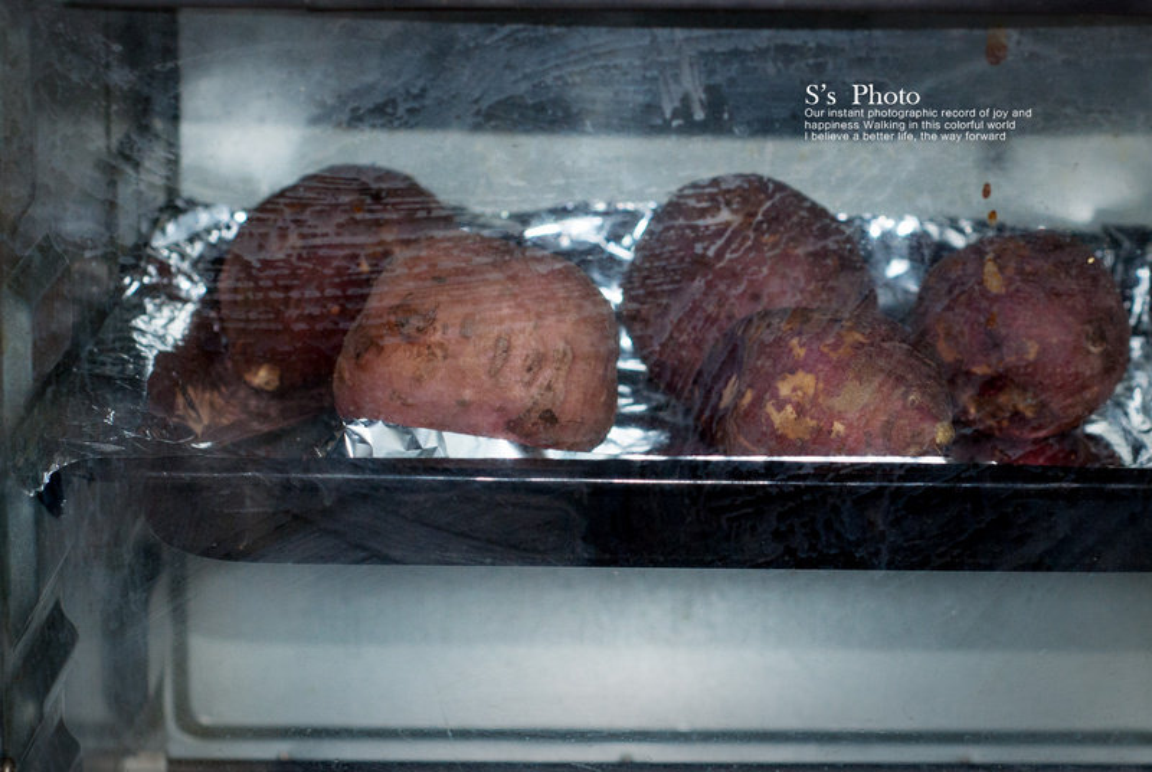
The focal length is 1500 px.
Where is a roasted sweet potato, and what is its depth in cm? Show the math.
Pixel: (484, 346)
Opposite edges: (349, 331), (614, 360)
Size in pixels = sqrt((614 - 349)^2 + (360 - 331)^2) = 267 px
Real size ≈ 8.0 cm
Depth = focal length * real size / size in pixels = 1500 * 8.0 / 267 = 44.9 cm
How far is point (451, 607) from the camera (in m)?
0.45
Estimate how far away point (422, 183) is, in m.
0.46
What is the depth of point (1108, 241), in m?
0.44
